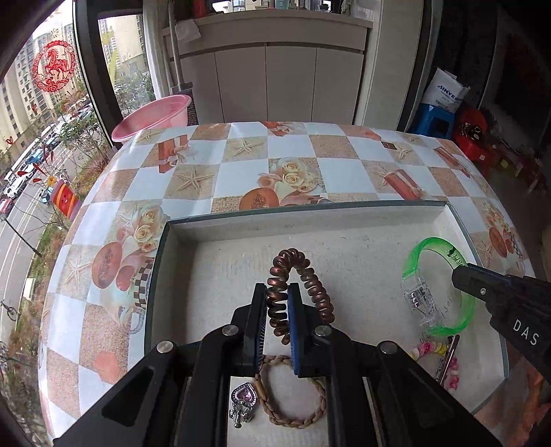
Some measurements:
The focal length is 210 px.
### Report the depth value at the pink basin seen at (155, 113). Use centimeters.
80.2 cm

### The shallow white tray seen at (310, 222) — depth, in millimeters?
184 mm

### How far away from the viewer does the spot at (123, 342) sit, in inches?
5.0 in

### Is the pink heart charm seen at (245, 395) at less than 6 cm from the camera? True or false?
false

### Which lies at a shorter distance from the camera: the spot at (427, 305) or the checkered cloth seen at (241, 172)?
the spot at (427, 305)

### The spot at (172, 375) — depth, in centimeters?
5.6 cm

